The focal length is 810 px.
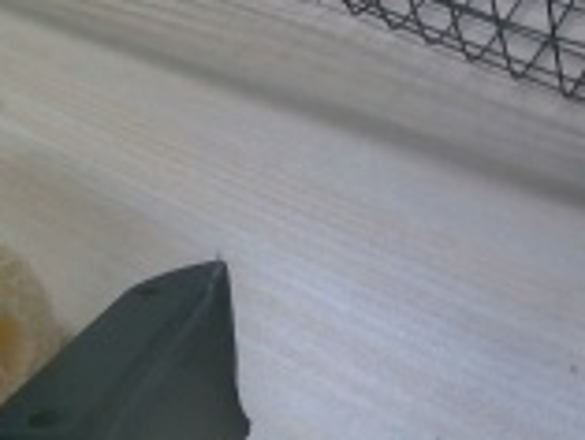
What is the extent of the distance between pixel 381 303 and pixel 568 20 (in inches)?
3.39

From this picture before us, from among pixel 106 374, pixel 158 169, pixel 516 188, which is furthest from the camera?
pixel 158 169

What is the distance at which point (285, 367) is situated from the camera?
168mm

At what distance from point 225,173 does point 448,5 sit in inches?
2.79

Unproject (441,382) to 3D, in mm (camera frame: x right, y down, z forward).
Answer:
(29, 31, 153)

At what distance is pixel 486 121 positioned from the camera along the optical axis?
0.185 meters

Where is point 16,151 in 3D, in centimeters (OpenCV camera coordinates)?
(-7.1, -1.8, 23.6)

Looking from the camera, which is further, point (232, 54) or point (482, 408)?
point (232, 54)

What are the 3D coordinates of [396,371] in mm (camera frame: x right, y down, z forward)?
(21, 30, 158)

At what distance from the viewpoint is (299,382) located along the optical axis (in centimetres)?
16.5

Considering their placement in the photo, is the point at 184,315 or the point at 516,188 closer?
the point at 184,315

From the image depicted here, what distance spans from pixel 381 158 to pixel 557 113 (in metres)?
0.042

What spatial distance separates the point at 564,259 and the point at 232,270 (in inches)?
2.90

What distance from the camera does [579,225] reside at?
0.527ft

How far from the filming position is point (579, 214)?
0.532ft

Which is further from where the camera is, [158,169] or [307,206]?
[158,169]

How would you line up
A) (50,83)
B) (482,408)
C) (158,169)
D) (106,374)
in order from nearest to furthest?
(106,374), (482,408), (158,169), (50,83)

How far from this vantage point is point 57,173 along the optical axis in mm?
225

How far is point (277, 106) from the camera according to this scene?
0.211 meters

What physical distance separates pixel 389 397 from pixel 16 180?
12.3 cm

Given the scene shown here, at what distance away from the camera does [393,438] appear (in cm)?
15.1

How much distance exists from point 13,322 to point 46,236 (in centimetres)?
4.3

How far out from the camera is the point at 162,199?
0.207m
